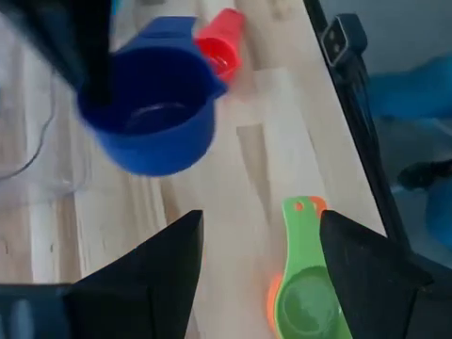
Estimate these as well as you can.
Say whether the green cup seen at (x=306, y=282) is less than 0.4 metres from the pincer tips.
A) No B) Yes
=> B
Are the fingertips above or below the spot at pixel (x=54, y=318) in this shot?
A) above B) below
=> A
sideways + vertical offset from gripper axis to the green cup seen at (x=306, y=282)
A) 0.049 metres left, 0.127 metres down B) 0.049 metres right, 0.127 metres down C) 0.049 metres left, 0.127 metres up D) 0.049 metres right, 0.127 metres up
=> B
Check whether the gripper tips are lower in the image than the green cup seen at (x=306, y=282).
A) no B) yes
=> A
